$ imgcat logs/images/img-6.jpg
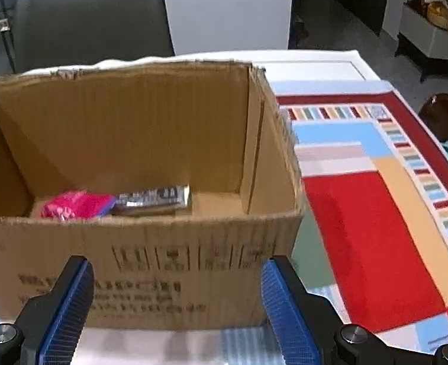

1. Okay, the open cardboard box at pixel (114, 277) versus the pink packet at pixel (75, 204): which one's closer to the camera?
open cardboard box
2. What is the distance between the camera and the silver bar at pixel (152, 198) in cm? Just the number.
33.1
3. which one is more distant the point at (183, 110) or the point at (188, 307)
point at (183, 110)
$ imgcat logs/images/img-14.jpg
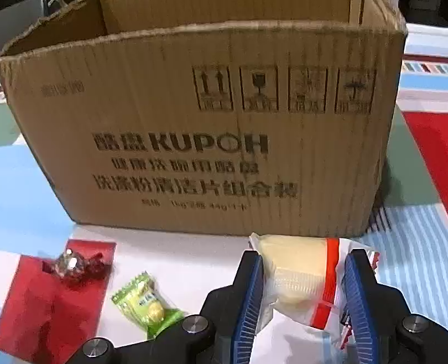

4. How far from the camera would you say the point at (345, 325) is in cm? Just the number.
10.1
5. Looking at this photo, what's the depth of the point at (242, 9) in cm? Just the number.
25.5
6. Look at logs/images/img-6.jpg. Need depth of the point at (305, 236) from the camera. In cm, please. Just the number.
34.1
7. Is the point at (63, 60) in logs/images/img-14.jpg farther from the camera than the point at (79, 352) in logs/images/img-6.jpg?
nope
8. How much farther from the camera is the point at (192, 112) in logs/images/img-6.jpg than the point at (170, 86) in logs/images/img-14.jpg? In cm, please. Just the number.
13.5
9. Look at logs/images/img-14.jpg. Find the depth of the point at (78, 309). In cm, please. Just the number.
21.5
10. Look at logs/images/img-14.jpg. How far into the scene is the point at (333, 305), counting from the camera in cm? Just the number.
10.2
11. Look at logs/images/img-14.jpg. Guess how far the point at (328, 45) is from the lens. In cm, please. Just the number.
12.6
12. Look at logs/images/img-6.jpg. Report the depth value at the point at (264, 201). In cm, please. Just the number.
26.9
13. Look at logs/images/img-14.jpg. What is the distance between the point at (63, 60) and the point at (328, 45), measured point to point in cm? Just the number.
13.0
